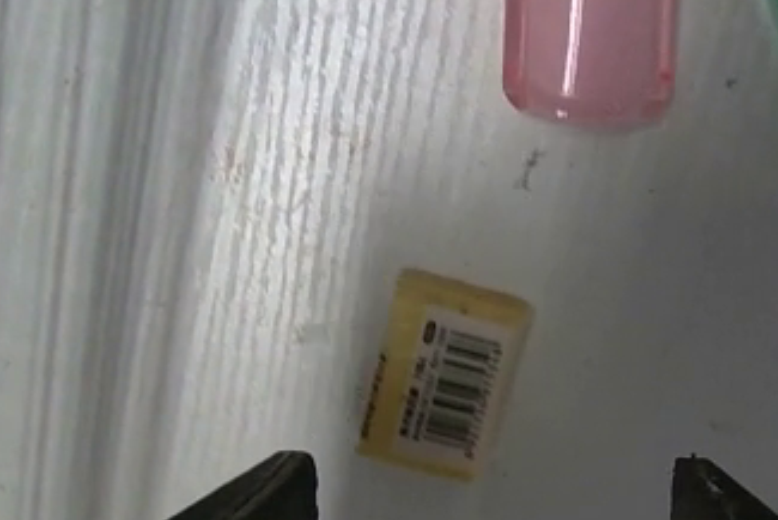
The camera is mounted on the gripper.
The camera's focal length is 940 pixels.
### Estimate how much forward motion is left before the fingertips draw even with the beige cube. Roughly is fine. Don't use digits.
Nineteen millimetres.

